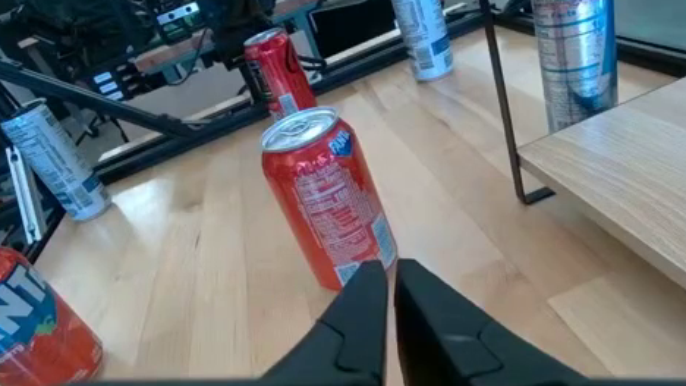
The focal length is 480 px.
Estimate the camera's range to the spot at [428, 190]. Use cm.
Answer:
41.9 cm
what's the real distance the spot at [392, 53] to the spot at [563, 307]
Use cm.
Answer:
55.0 cm
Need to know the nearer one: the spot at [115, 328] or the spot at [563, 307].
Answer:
The spot at [563, 307]
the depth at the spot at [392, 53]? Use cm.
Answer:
74.1 cm
